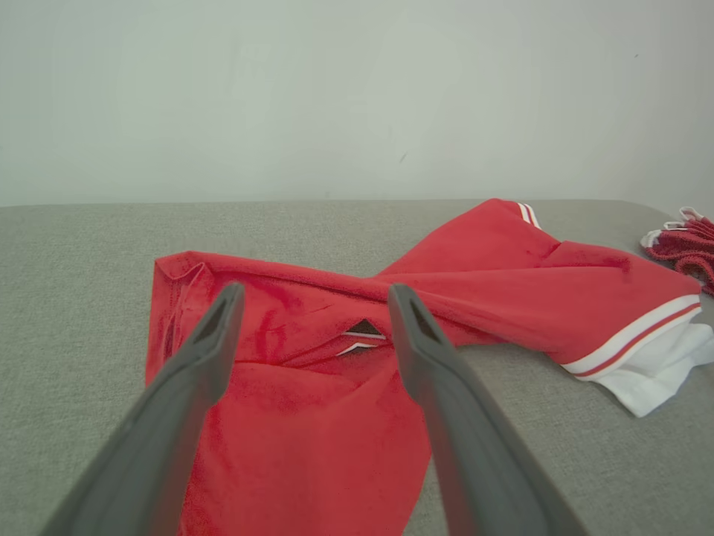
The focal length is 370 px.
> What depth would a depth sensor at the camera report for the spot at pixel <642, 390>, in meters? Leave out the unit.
0.248
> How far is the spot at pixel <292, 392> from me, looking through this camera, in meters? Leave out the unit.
0.192
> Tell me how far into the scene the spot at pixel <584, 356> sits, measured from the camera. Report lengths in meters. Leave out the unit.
0.248
